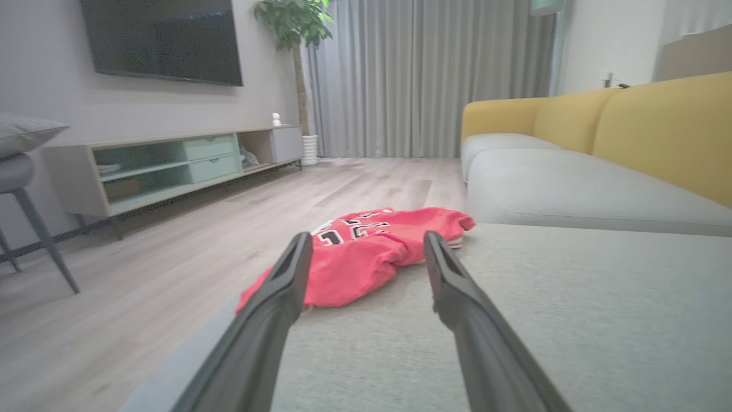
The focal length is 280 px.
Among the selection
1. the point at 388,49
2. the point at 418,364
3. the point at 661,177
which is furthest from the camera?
the point at 388,49

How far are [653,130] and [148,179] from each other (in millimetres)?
2759

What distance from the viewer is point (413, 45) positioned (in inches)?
136.12

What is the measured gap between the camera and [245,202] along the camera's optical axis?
2.08m

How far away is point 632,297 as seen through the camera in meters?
0.27

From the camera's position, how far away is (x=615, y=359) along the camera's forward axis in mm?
208

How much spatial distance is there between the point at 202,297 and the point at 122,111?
1.53m

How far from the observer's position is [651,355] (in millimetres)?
206

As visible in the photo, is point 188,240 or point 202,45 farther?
point 202,45

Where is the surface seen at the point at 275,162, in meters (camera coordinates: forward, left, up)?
(2.719, 0.885, 0.540)

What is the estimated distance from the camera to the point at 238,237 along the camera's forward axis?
146.9cm

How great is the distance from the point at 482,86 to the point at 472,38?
1.860ft

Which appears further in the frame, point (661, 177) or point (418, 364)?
point (661, 177)

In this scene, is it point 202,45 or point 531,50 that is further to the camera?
point 531,50

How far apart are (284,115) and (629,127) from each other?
10.507 ft

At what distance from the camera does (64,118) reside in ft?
4.62

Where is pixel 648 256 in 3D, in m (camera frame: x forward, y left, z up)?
(0.334, -0.353, -0.048)

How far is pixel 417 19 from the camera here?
11.010 feet

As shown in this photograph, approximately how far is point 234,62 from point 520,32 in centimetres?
311.2

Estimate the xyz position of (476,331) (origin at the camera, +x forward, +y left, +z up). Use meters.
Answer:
(0.068, -0.027, -0.028)

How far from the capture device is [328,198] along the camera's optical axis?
209.4 cm

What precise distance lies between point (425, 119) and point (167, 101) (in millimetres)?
2853

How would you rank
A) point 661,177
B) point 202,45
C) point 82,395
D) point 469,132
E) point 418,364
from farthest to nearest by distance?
1. point 469,132
2. point 202,45
3. point 661,177
4. point 82,395
5. point 418,364
